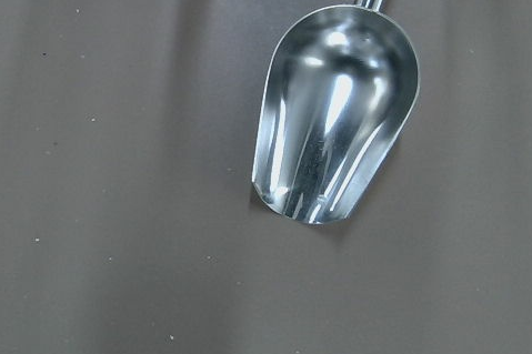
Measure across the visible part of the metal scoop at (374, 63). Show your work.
Actual size ~ 9.0 cm
Endpoints: (297, 22), (418, 86)
Size in pixels = sqrt((418 - 297)**2 + (86 - 22)**2) = 137 px
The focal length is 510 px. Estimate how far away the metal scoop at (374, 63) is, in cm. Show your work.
Distance = focal length * actual size / size in pixels = 510 * 9.0 / 137 = 33.5 cm
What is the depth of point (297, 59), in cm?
35.3
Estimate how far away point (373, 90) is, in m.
0.349
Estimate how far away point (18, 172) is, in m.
0.385
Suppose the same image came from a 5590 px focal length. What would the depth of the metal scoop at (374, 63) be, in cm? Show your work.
Distance = focal length * actual size / size in pixels = 5590 * 9.0 / 137 = 367.2 cm
